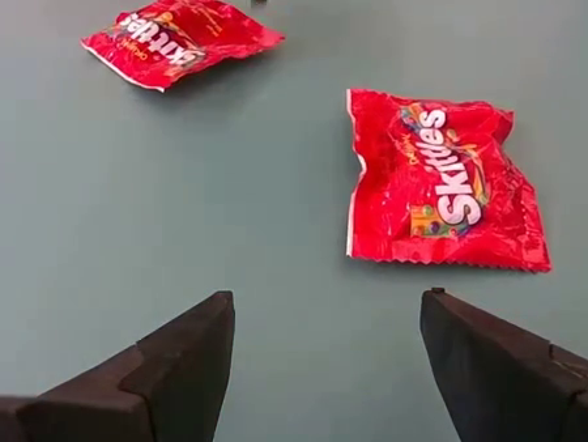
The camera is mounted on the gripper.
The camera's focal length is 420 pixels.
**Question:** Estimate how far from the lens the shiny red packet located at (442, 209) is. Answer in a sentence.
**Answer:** The depth of the shiny red packet located at (442, 209) is 0.14 m.

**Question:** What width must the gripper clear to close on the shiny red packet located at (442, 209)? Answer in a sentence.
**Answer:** The breadth of the shiny red packet located at (442, 209) is about 0.06 m.

